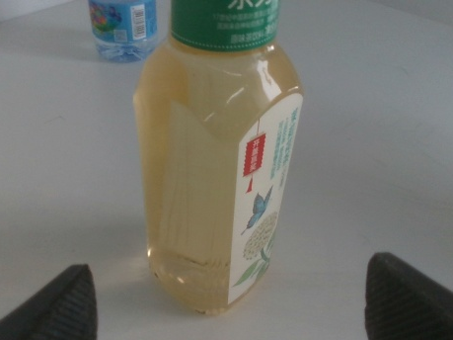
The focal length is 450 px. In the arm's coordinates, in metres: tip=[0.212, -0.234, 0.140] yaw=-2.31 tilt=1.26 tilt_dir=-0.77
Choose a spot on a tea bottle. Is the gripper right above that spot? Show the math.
Tea bottle: at (218, 168)
Going straight down, the gripper lands: below the image
Error right in the image ~ -0.003 m
Error up in the image ~ 0.067 m
Image right, in the arm's axes = (cos(yaw), sin(yaw)) = (cos(-2.31), sin(-2.31)) = (-0.674, -0.739)
Image up, in the arm's axes = (-sin(yaw), cos(yaw)) = (0.739, -0.674)
Move = error right * image right + error up * image up = -0.003 * (-0.674, -0.739) + 0.067 * (0.739, -0.674) = (0.052, -0.043) m
Goal = tip + move = (0.212, -0.234) + (0.052, -0.043) = (0.264, -0.277) m
Length of the move = sqrt(0.052**2 + (-0.043)**2) = 0.067 m
Lined up (within 0.02 m)? 0.067 >= 0.02, so no
